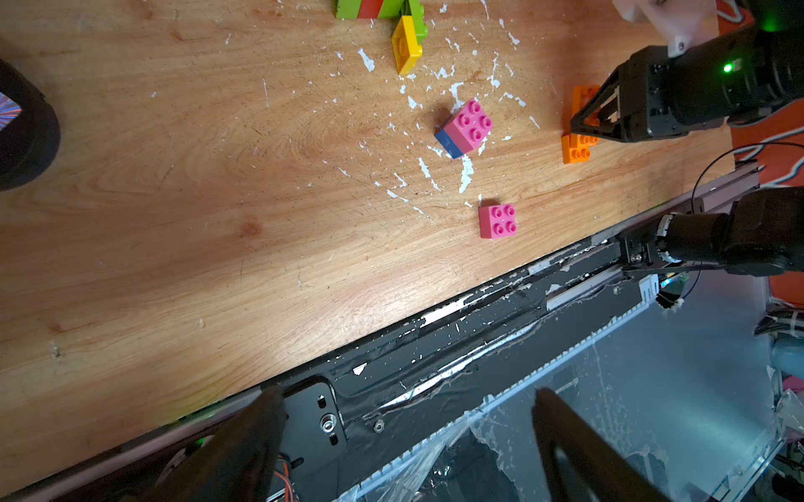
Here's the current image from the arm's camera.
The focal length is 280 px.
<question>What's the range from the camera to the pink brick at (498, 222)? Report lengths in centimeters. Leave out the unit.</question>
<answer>28.9</answer>
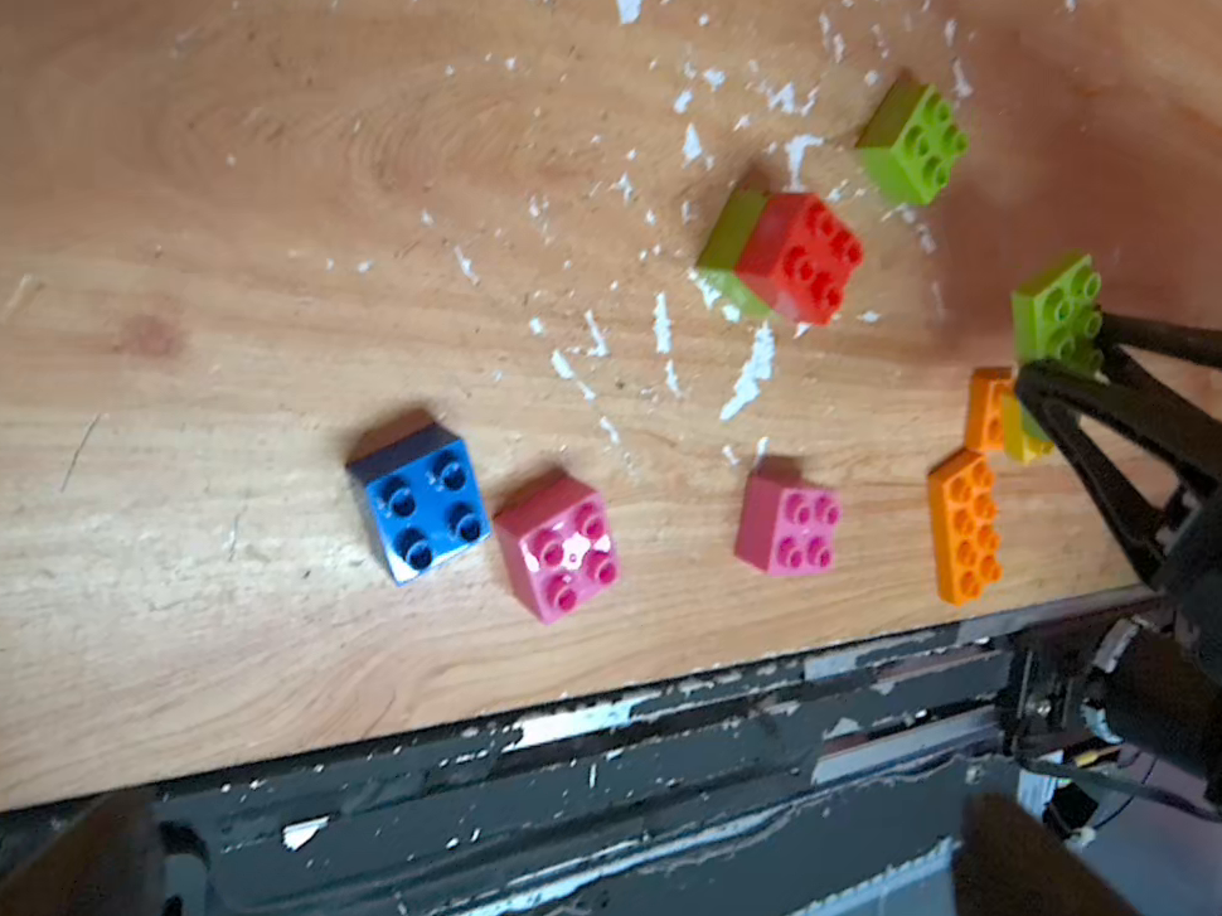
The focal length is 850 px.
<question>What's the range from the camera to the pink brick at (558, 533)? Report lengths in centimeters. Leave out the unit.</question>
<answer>26.8</answer>
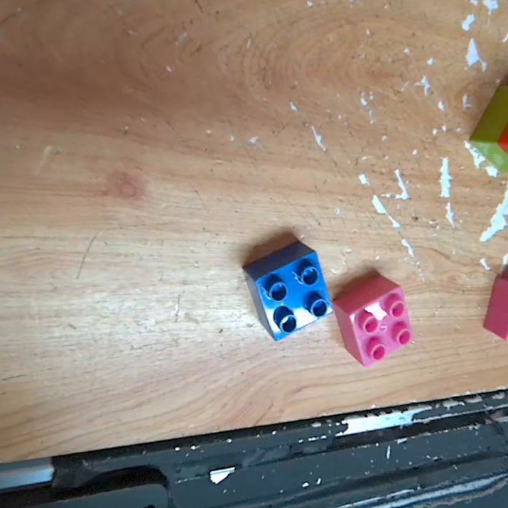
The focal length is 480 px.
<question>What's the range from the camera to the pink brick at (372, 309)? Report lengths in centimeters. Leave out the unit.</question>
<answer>24.1</answer>
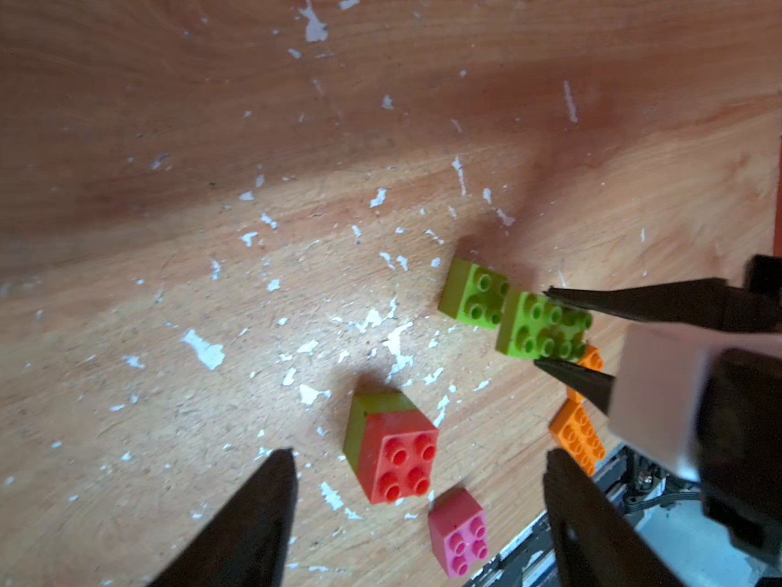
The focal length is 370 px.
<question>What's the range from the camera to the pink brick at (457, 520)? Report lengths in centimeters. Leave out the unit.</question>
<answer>23.8</answer>
